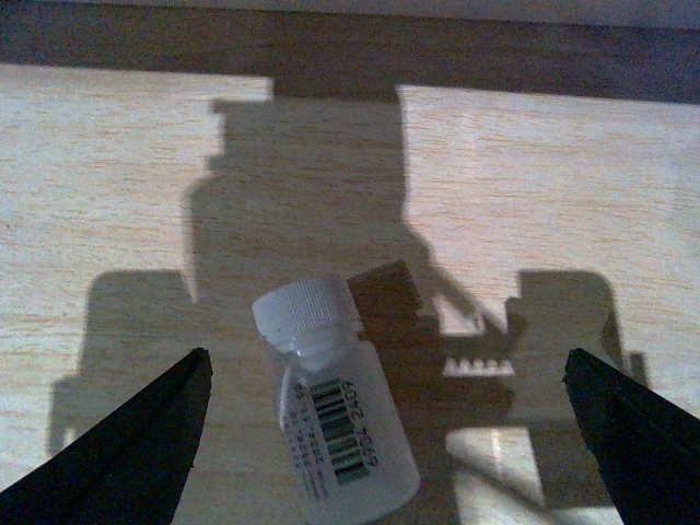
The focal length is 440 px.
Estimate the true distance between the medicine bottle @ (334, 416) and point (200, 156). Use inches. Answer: 3.8 inches.
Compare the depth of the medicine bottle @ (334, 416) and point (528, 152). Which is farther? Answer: Point (528, 152).
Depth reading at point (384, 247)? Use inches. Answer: 5.4 inches.
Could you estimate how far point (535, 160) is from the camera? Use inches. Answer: 5.6 inches.
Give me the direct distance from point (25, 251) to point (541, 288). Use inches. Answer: 6.4 inches.
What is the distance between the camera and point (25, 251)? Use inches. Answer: 5.4 inches.
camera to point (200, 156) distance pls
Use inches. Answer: 5.7 inches.
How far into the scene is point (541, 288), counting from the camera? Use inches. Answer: 5.2 inches.
